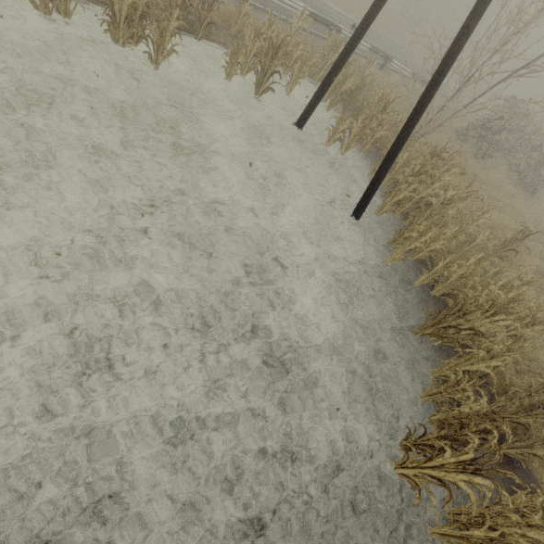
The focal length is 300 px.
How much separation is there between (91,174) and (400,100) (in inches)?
647

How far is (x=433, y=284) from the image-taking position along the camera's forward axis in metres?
8.51

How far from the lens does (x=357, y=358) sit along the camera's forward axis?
5.88 metres

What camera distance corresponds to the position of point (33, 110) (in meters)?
5.64

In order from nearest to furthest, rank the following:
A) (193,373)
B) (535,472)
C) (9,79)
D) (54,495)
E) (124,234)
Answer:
(54,495) → (193,373) → (124,234) → (9,79) → (535,472)

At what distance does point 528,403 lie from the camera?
6289 mm

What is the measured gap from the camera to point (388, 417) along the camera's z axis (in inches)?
215

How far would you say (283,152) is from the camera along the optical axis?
8783 mm

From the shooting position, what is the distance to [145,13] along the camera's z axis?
284 inches

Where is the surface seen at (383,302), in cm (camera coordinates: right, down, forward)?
(268, 74, 714)

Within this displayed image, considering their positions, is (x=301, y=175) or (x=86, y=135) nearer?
(x=86, y=135)

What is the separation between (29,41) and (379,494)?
36.8 ft

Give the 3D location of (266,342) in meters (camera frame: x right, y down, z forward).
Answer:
(-0.10, 1.24, 5.19)

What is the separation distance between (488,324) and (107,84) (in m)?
9.92

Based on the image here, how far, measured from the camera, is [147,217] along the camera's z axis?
5515 mm

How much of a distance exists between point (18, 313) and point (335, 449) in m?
4.94

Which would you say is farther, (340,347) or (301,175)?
(301,175)

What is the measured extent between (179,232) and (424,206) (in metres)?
7.43

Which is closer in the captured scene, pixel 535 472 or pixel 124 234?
pixel 124 234

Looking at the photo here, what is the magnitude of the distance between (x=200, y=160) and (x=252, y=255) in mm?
2734

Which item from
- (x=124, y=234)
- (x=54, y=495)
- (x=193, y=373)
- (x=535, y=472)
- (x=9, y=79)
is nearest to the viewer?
(x=54, y=495)

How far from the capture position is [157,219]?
18.3ft

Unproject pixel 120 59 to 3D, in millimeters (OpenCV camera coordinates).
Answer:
(-3884, -5449, 7689)
